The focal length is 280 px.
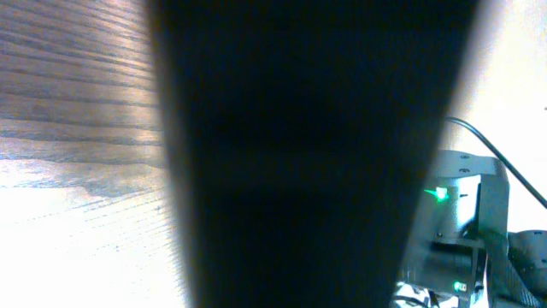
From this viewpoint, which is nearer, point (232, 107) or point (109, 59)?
point (109, 59)

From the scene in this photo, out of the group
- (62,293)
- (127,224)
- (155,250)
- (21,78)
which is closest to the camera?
(21,78)

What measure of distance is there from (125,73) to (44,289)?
13.9 centimetres

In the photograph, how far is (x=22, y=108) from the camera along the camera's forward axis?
5.67 inches

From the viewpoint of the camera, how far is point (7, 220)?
14.2 centimetres

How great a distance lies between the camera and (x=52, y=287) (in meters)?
0.16

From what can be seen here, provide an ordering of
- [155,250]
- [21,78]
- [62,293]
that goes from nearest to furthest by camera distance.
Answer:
1. [21,78]
2. [62,293]
3. [155,250]

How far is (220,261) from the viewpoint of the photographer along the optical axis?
0.765 ft

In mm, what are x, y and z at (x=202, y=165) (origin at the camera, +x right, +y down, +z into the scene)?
(-59, 10, 227)

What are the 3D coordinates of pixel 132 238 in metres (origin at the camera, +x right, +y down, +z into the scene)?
(-0.103, 0.061, 0.199)

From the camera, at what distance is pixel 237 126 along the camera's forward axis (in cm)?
23.0

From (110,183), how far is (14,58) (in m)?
0.08

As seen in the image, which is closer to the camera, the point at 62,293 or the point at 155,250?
the point at 62,293

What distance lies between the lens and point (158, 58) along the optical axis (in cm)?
20.7

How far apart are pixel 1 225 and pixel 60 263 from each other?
3.8cm

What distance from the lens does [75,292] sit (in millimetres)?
170

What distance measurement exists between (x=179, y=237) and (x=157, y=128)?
9.1 centimetres

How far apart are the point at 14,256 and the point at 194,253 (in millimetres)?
117

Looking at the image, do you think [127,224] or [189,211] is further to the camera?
[189,211]

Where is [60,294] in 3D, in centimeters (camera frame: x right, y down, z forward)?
(-12.9, 8.4, 16.4)

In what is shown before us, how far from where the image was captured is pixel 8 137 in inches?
5.53

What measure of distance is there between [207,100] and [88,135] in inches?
3.43

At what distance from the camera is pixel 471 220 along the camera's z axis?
204mm
